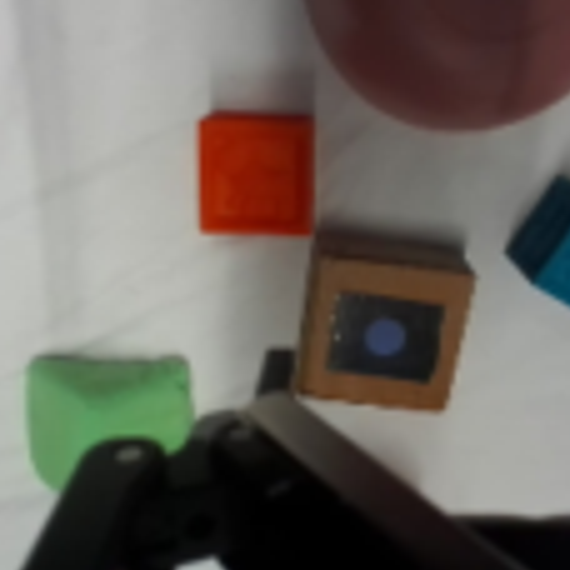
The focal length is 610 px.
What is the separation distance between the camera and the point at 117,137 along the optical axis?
0.34 metres

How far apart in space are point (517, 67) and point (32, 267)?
0.948 ft

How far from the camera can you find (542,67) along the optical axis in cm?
28.3

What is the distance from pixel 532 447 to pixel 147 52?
340 mm

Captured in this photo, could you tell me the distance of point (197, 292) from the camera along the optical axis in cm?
37.0

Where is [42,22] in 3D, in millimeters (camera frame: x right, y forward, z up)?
(-124, 324, 136)

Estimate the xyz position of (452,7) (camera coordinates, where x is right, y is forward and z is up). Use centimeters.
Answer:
(7.6, 26.9, 12.7)

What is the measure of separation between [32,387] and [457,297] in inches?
10.14

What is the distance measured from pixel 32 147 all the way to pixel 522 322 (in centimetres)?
30.4

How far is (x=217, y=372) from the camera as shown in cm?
38.7

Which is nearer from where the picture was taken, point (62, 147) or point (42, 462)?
point (62, 147)

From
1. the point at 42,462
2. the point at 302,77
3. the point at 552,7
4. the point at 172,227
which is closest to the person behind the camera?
the point at 552,7

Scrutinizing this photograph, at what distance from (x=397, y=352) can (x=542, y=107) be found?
15.1 cm

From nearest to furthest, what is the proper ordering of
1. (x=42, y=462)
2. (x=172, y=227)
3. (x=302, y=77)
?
(x=302, y=77) < (x=172, y=227) < (x=42, y=462)

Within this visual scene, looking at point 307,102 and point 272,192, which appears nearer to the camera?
point 272,192

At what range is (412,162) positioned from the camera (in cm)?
33.8

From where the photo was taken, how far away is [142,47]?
1.069ft

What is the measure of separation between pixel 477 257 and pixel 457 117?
9.1 centimetres

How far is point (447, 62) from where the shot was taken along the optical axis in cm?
28.2

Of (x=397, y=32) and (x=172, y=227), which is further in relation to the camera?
(x=172, y=227)

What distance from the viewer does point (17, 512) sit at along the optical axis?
0.43 m

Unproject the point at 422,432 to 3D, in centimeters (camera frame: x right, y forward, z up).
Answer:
(9.1, 39.5, -9.8)

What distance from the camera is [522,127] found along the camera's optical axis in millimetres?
328
